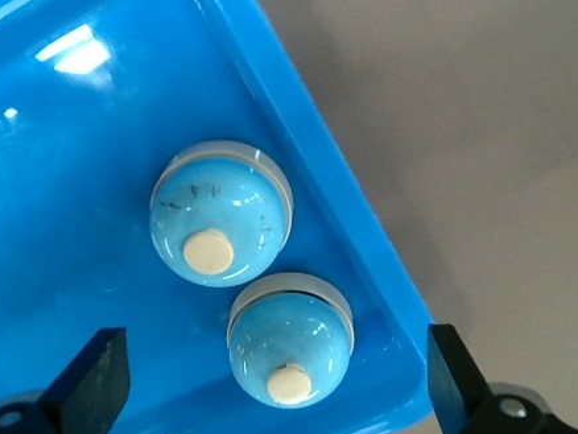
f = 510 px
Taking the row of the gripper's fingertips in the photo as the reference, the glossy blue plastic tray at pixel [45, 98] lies above it.
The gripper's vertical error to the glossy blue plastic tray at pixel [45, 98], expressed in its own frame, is 7.5 centimeters up.
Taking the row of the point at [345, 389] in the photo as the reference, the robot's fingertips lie above it.
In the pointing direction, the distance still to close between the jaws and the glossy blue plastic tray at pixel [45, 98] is 7.1 centimeters.
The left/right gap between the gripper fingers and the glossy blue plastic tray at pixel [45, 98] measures 10.6 centimeters to the left.
